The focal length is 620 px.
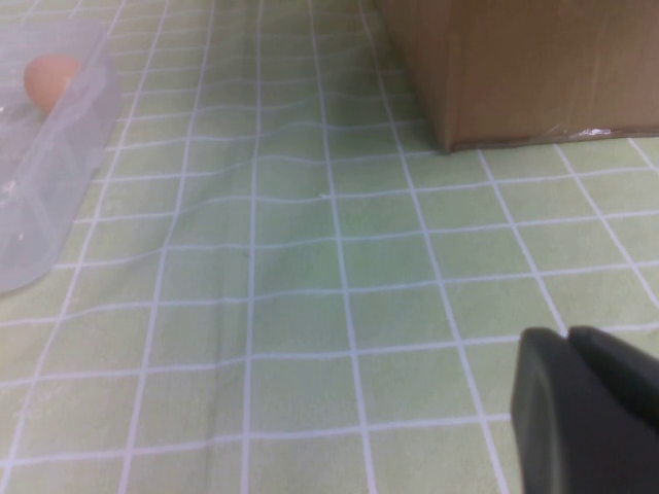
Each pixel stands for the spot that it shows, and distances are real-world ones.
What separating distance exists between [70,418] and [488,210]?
23.1cm

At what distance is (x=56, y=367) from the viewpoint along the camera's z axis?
0.285 metres

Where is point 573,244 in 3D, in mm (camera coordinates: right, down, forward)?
(126, -5, 314)

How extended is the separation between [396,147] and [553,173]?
0.095m

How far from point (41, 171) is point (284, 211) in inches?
5.08

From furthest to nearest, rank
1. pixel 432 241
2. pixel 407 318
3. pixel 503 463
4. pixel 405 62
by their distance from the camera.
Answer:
1. pixel 405 62
2. pixel 432 241
3. pixel 407 318
4. pixel 503 463

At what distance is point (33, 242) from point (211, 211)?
0.095 m

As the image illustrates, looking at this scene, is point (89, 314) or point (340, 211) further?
point (340, 211)

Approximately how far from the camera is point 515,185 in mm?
355

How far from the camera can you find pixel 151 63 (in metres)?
0.522

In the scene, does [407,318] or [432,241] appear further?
[432,241]

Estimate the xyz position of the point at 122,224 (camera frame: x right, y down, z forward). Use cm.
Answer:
(-11.5, -1.7, 36.1)

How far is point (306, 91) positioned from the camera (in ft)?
1.506

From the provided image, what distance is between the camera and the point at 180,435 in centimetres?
25.2

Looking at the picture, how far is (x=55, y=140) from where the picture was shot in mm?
343

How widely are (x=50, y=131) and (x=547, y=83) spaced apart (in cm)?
27.9

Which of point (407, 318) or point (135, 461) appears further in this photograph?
point (407, 318)

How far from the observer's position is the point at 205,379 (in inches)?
10.69

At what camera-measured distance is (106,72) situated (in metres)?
0.433

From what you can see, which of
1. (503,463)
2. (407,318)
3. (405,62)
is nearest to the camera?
(503,463)

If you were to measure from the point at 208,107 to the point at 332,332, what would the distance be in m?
0.239

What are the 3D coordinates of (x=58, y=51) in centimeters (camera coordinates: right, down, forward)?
(-19.4, -15.0, 46.4)

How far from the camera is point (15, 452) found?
254mm
